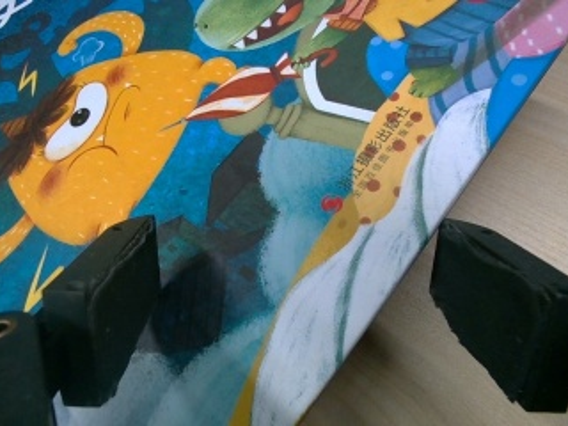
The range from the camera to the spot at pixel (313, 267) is 85 millimeters.
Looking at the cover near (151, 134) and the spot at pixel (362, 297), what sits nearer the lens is the spot at pixel (362, 297).
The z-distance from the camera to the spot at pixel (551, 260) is 128 millimeters.
